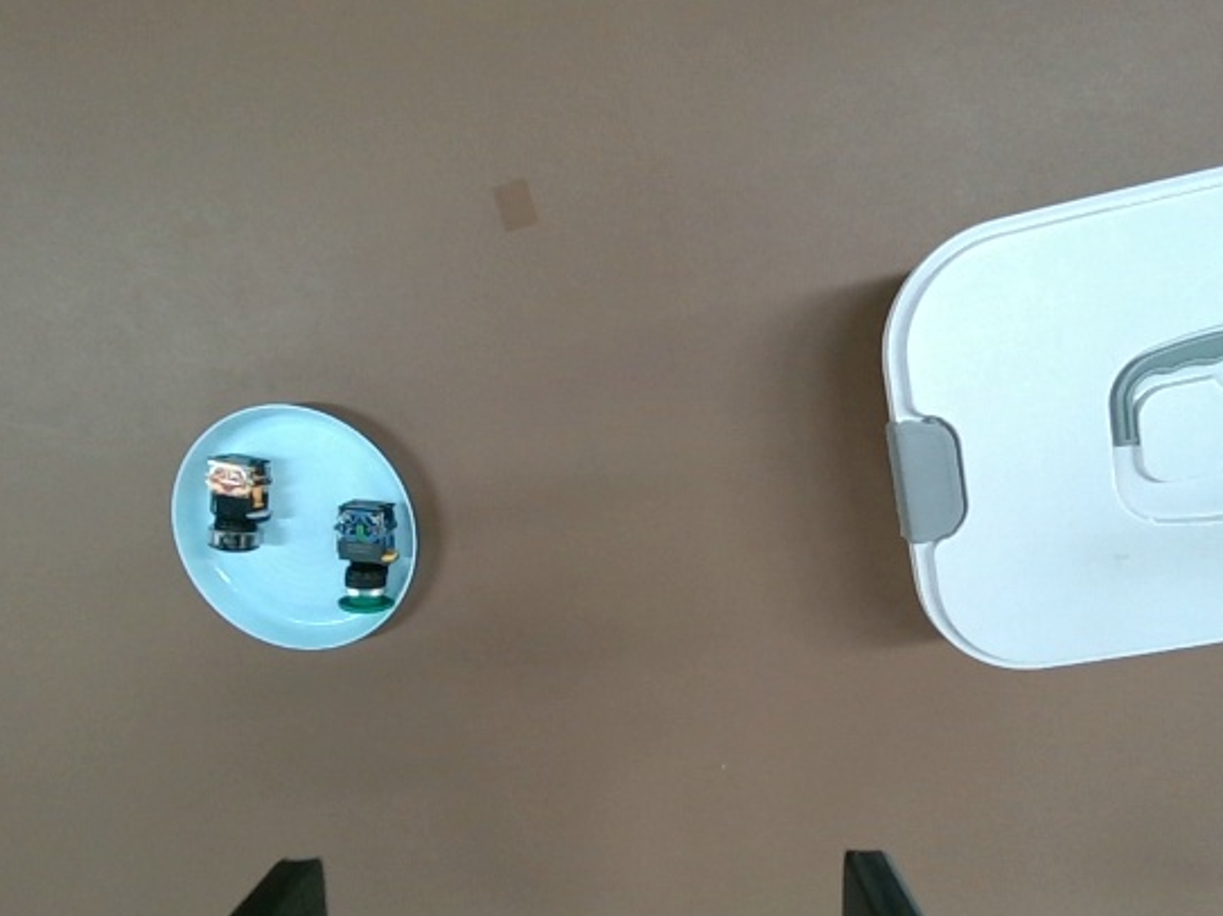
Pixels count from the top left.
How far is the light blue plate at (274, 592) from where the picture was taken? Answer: Maybe 65.9 centimeters.
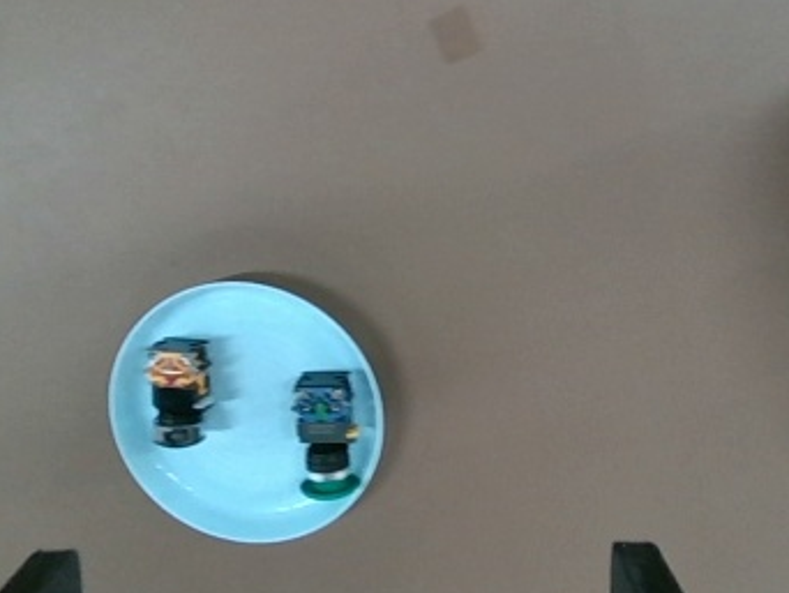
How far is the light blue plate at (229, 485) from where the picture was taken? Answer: Maybe 61.0 centimeters.
